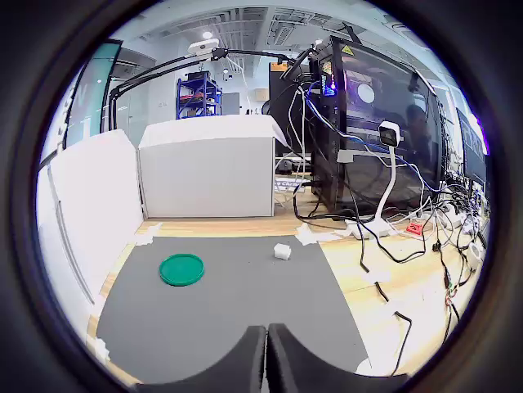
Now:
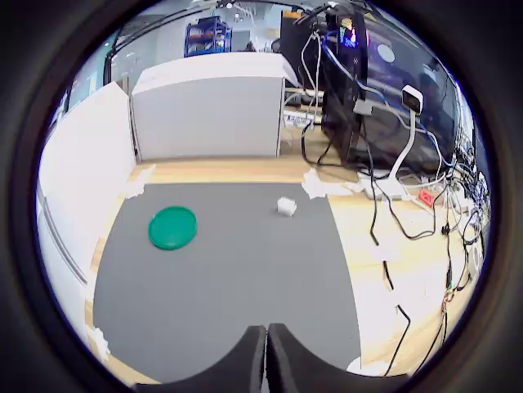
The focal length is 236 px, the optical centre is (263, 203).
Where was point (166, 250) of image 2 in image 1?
[176, 286]
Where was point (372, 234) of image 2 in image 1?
[362, 264]
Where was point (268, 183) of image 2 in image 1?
[265, 236]
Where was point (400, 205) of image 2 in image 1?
[388, 239]
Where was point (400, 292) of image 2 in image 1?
[396, 302]
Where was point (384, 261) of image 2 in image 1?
[376, 282]
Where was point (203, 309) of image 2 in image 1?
[212, 330]
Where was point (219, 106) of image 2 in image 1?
[218, 169]
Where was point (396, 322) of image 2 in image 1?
[398, 326]
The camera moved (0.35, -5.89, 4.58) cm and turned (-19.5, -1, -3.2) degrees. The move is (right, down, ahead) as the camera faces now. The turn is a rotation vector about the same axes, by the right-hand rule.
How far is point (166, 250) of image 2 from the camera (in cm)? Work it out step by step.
Same point in image 1: (176, 286)
Lens distortion: too large to triangulate
Depth ≈ 30.5 cm
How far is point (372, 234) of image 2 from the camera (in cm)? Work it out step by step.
Same point in image 1: (362, 264)
Lens distortion: too large to triangulate
Depth ≈ 33.6 cm
